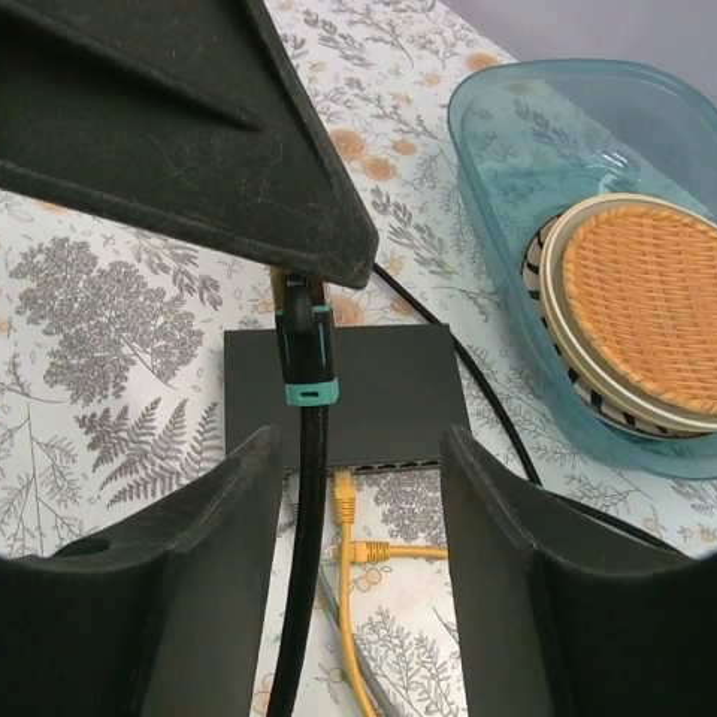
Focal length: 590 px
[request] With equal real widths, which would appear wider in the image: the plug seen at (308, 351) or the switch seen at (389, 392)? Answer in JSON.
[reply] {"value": "the plug"}
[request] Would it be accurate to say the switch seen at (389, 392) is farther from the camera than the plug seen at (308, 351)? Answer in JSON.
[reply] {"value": "yes"}
